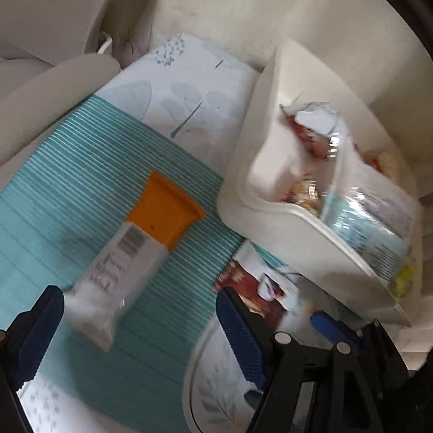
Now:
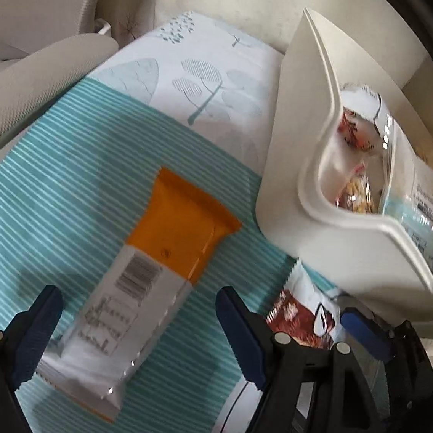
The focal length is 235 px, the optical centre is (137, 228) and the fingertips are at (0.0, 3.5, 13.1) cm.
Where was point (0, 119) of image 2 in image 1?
[25, 123]
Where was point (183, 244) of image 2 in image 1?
[164, 223]
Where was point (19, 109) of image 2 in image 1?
[40, 117]
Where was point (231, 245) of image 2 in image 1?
[197, 226]
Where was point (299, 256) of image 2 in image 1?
[249, 238]
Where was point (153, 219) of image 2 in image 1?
[144, 206]
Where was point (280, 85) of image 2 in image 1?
[251, 103]
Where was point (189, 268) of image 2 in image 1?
[167, 239]
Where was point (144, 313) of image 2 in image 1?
[135, 265]
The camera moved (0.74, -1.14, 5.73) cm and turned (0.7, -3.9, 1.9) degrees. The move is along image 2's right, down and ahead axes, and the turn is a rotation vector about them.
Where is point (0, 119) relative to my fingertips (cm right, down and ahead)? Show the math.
Same point in image 1: (25, 123)
Lens distortion: too large to triangulate
Depth by eye ≈ 13.5 cm
Right of the camera ≈ -9.8 cm
Down from the camera ≈ -7.9 cm
Offset = (right, down, depth) - fingertips = (-9.8, -7.9, 13.5) - (0.0, 3.5, 13.1) = (-9.8, -11.4, 0.4) cm
Would the fingertips close on that exact spot? no
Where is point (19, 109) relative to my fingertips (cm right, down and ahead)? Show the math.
Same point in image 1: (40, 117)
Lens distortion: too large to triangulate
Depth by eye ≈ 14.1 cm
Right of the camera ≈ -8.7 cm
Down from the camera ≈ -8.8 cm
Offset = (right, down, depth) - fingertips = (-8.7, -8.8, 14.1) - (0.0, 3.5, 13.1) = (-8.7, -12.3, 1.0) cm
Would the fingertips close on that exact spot? no
